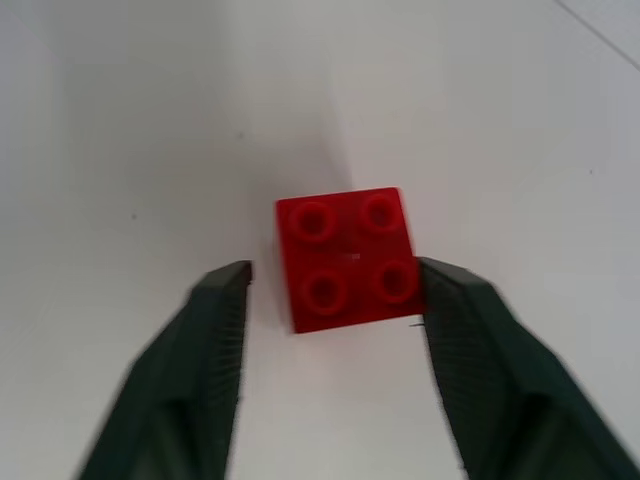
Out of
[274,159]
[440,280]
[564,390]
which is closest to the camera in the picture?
[564,390]

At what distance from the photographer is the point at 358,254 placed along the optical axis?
0.092 meters

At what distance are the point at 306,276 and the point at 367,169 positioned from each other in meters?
0.068

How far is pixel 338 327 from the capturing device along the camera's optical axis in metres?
0.087

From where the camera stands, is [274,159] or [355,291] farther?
[274,159]

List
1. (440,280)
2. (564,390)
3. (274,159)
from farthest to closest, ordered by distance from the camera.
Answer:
(274,159)
(440,280)
(564,390)

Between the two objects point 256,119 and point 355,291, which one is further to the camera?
point 256,119

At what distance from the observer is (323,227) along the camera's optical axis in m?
0.093

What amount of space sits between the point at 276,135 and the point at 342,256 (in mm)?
66

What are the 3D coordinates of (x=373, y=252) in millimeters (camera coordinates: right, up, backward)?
(14, -4, -93)

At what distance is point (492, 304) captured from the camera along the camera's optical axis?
0.072 metres

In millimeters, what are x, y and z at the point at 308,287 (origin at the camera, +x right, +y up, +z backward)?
(-1, -11, -88)

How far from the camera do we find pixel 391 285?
0.303 feet

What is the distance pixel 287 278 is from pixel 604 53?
197 mm

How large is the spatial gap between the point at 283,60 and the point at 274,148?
3.6 cm

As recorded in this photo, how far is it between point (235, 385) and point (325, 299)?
0.026 metres

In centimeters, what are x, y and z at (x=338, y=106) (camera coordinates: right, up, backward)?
(0.9, 4.9, -14.7)

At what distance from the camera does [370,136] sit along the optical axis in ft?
0.482

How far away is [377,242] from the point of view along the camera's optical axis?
0.094 m

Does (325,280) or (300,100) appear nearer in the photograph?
(325,280)

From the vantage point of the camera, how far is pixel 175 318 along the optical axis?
0.230 ft

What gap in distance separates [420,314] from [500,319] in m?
0.024

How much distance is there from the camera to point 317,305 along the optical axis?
3.49 inches
